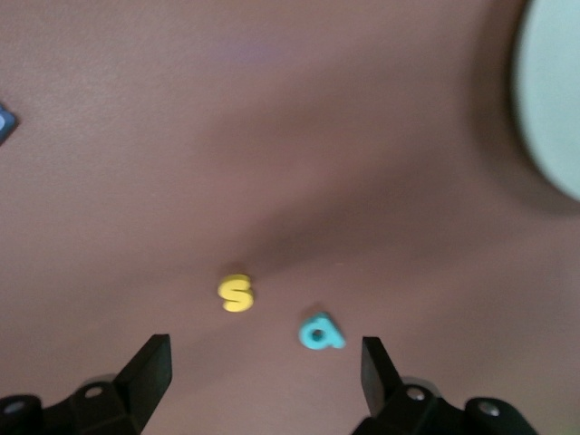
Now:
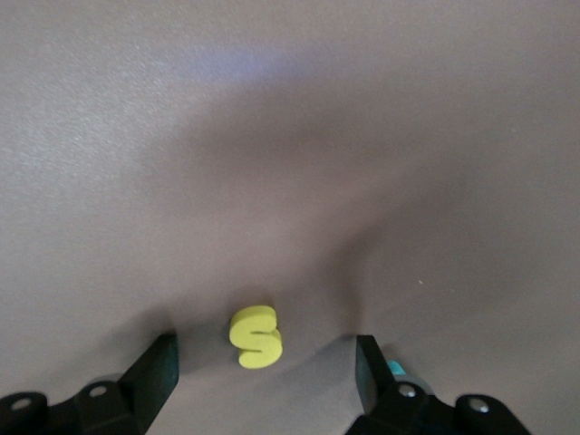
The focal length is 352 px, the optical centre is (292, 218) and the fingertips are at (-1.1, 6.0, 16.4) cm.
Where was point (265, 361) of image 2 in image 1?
[241, 308]
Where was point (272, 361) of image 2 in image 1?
[246, 308]
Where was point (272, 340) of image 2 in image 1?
[247, 295]
